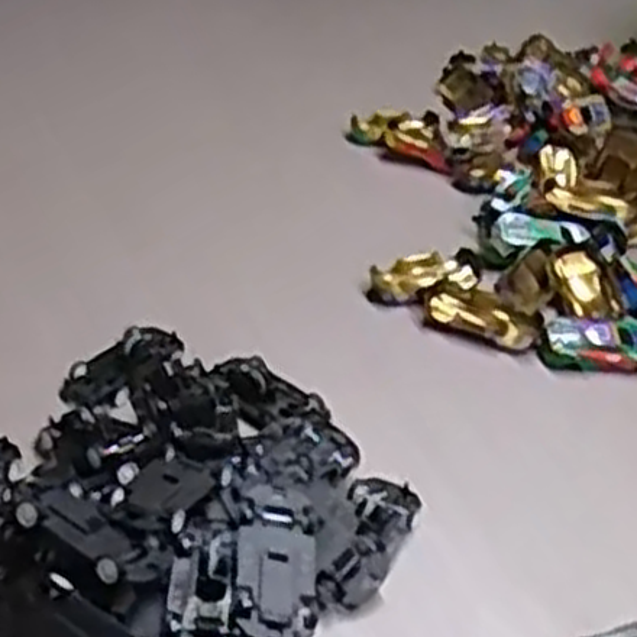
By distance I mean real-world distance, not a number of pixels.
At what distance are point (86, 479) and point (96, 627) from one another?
0.074 m

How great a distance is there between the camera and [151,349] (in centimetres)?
55.7

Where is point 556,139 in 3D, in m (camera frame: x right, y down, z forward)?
(0.161, -0.121, 0.754)

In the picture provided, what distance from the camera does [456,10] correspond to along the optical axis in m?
1.187

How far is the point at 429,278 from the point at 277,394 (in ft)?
0.475

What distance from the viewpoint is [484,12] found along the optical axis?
119.0 centimetres

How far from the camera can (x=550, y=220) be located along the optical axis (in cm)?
68.6

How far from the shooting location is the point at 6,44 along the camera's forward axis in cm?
112.2

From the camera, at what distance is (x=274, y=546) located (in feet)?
1.410

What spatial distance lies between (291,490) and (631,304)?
27.1 cm

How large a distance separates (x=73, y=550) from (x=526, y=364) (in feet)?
0.883

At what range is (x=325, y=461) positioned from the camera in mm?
498

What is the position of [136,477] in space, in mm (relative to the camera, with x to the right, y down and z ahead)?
(-73, 64, 465)

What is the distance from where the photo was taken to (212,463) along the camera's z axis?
48.0 centimetres

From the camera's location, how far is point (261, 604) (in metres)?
0.411

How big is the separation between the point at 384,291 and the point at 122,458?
0.693 ft

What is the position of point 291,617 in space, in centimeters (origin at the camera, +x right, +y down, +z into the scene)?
(-0.9, 10.6, 41.3)
